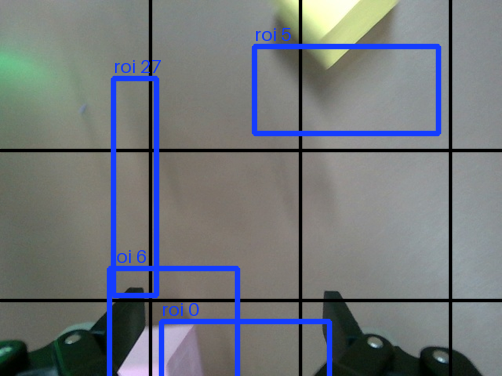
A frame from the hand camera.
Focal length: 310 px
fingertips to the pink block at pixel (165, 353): 4 in
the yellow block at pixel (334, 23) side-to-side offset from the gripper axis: Right: 2 in
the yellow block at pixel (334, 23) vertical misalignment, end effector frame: Up: 6 in
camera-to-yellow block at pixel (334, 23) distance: 7 in
